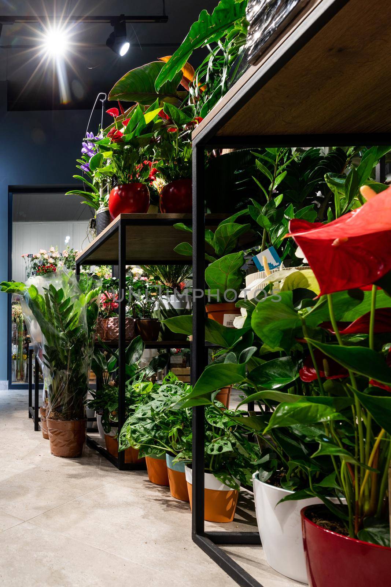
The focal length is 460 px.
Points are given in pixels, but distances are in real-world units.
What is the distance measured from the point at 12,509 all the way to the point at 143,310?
1359mm

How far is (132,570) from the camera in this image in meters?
1.03

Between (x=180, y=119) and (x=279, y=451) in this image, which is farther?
(x=180, y=119)

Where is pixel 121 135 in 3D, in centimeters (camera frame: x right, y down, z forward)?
(-30, -64, 185)

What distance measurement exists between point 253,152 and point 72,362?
1.20 metres

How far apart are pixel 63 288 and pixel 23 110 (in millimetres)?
4150

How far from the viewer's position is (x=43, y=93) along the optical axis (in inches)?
210

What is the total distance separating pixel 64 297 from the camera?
2.07 metres

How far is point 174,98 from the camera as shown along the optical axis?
208 cm

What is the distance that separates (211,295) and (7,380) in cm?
436

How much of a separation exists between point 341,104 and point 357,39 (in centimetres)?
26

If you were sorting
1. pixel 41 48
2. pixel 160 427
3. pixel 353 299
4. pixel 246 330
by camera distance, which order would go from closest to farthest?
pixel 353 299, pixel 246 330, pixel 160 427, pixel 41 48

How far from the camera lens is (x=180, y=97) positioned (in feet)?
6.71

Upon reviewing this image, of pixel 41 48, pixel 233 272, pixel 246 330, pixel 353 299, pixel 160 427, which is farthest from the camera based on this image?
pixel 41 48

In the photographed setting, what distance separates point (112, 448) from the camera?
209cm

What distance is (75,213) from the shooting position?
5.71m

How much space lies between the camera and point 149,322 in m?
2.30

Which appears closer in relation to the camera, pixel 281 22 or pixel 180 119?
pixel 281 22

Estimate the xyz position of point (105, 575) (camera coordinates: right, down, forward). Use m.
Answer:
(-0.20, 0.62, 1.01)

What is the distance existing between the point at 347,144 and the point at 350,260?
0.79 meters

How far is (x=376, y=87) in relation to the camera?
87cm

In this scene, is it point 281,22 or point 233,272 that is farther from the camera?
point 233,272

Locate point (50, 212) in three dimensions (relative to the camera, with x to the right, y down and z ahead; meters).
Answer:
(-1.79, -1.00, 5.65)
